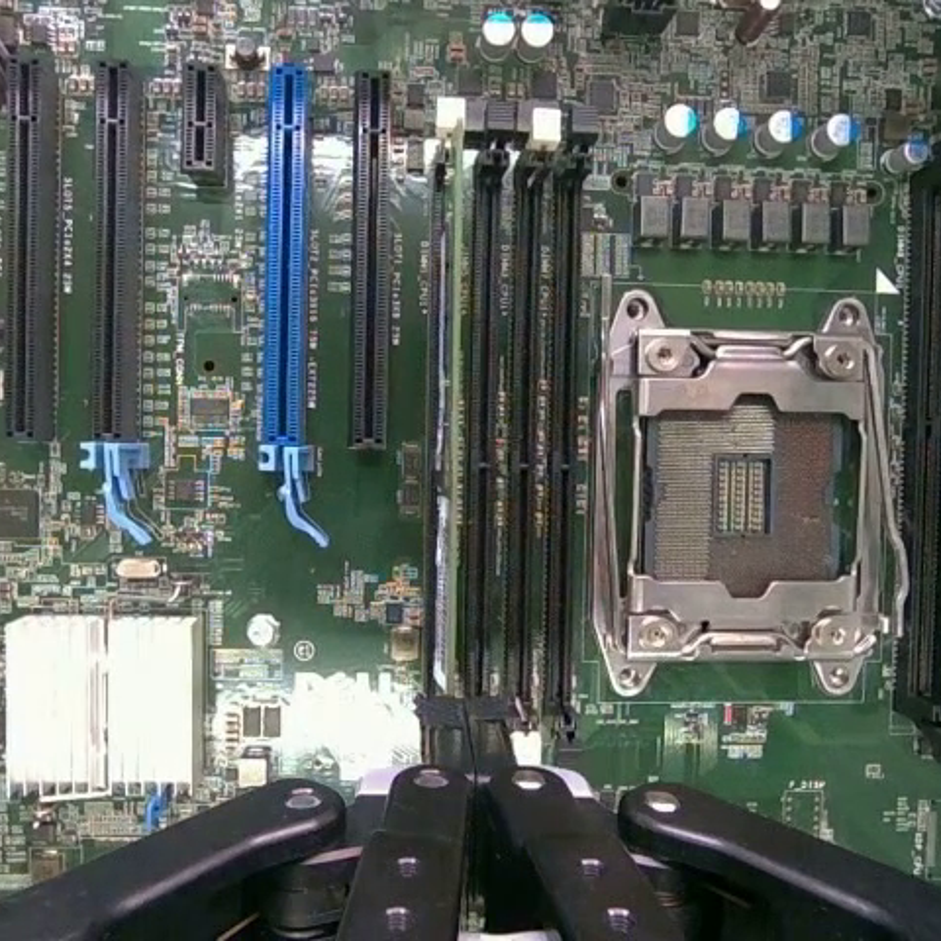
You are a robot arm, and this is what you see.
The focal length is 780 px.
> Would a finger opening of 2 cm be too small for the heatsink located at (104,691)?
yes
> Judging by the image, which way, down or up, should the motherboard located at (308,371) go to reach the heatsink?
down
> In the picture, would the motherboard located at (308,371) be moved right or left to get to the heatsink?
left
